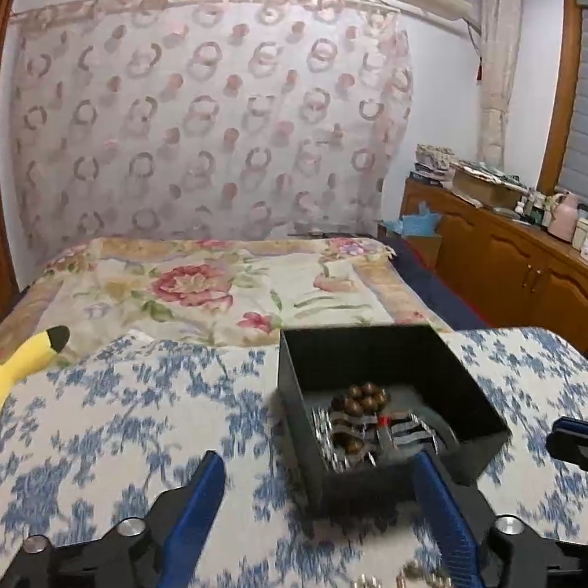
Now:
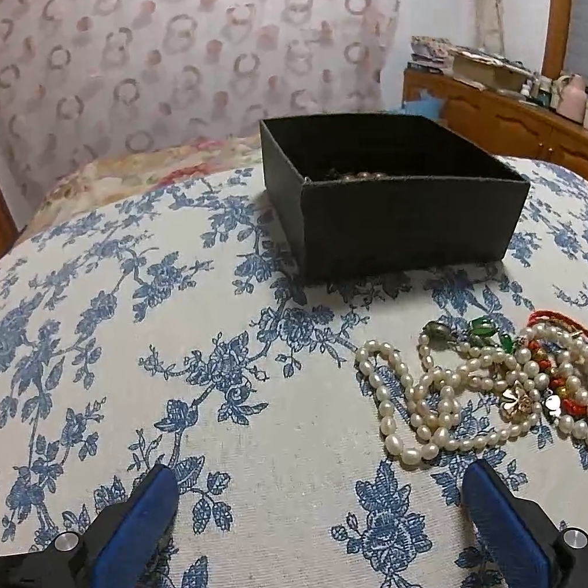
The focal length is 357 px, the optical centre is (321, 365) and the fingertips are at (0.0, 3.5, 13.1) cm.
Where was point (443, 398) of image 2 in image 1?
out of view
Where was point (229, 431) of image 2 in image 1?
out of view
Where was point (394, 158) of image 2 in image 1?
[391, 358]
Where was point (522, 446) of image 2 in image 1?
out of view
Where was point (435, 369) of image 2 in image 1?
out of view
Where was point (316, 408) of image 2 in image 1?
out of view
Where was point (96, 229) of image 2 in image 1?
[115, 394]
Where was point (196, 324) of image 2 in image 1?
[224, 545]
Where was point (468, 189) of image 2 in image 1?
[453, 449]
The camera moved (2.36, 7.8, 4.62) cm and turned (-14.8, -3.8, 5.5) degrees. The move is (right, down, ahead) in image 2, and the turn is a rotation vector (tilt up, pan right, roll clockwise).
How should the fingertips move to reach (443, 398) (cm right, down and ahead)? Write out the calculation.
In image 1: out of view, so can't triangulate
Depth: about 13.0 cm
Right of the camera: about 4.6 cm
Down from the camera: about 1.3 cm
From the fingertips = (right, down, depth) - fingertips = (4.6, 1.3, 13.0) - (0.0, 3.5, 13.1) = (4.6, -2.2, -0.1) cm
Between the fingers? no
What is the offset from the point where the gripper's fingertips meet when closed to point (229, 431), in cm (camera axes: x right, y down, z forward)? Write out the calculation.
In image 1: out of view, so can't triangulate
Depth: about 12.7 cm
Right of the camera: about -3.4 cm
Down from the camera: about 2.5 cm
From the fingertips = (right, down, depth) - fingertips = (-3.4, 2.5, 12.7) - (0.0, 3.5, 13.1) = (-3.4, -1.0, -0.4) cm
Between the fingers? maybe
